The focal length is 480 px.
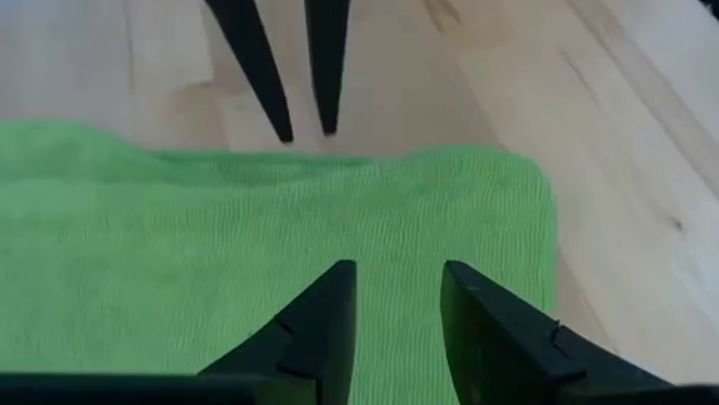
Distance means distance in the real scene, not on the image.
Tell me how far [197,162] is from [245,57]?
12.1 centimetres

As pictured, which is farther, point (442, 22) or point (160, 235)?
point (442, 22)

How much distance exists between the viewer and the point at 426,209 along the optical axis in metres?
0.240

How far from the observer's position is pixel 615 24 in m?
0.313

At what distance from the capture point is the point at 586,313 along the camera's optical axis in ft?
0.710

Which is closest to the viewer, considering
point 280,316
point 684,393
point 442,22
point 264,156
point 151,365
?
point 684,393

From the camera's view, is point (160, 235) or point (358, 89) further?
point (358, 89)

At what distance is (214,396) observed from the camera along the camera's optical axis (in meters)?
0.034

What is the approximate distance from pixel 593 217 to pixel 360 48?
165 millimetres

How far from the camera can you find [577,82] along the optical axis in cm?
28.6

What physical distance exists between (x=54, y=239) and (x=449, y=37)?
248 mm

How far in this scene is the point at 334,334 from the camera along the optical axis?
0.232ft

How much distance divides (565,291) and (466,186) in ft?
0.226

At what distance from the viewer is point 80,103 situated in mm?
267

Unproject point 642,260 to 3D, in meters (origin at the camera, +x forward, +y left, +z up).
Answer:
(0.230, -0.136, -0.028)

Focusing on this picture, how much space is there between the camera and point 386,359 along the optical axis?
8.02 inches

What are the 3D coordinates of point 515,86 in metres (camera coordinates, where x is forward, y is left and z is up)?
(0.284, -0.092, 0.068)

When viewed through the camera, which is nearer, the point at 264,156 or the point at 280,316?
the point at 280,316

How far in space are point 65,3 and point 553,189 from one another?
0.322 meters

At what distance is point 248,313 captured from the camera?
21.2 cm

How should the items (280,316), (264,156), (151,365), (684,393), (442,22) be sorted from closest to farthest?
(684,393), (280,316), (151,365), (264,156), (442,22)

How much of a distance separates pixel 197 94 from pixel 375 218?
0.419 feet

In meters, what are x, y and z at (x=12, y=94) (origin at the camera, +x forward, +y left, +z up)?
(0.269, 0.198, 0.062)
